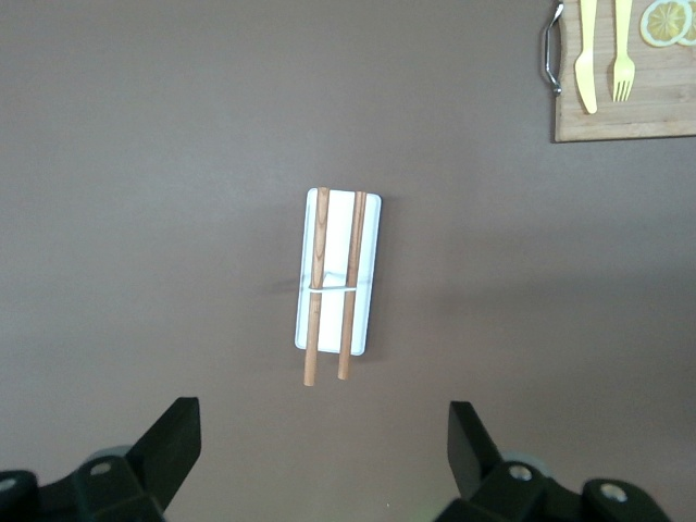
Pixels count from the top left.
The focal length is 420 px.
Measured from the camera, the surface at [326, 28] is fifty-eight centimetres away.
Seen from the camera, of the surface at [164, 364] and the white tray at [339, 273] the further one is the surface at [164, 364].
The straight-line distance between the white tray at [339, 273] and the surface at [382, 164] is seventeen centimetres.
